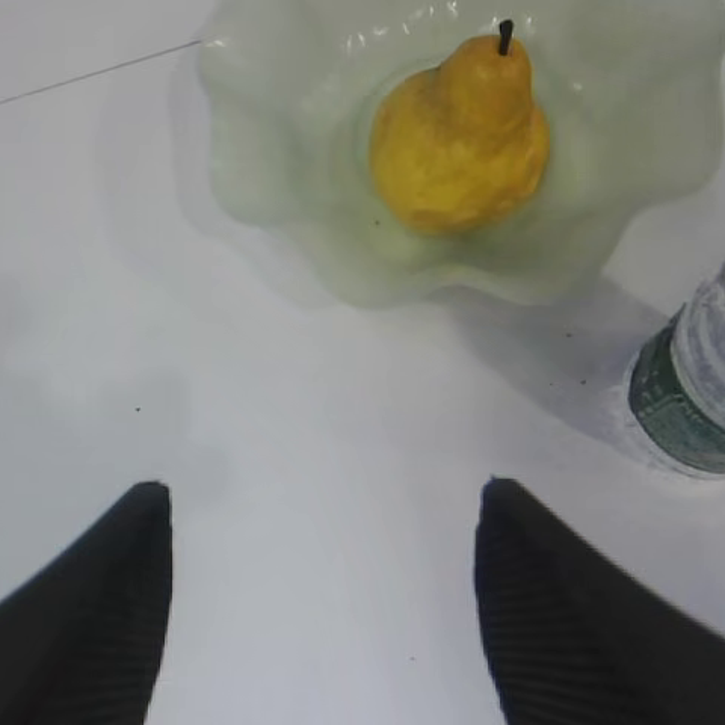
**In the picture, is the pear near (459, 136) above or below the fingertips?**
In the picture, the pear near (459, 136) is above the fingertips.

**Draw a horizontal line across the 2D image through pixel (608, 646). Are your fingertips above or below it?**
The fingertips appear above pixel (608, 646) in the 2D image.

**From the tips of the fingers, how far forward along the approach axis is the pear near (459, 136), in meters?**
Roughly 0.192 m.

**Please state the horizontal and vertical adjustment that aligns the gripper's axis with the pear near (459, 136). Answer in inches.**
Shift 2.1 in to the right and 1.7 in up.

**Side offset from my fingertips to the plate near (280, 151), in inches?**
Should be 0.7 in to the left.

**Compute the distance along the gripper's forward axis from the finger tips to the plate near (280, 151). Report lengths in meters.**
0.255 m forward.

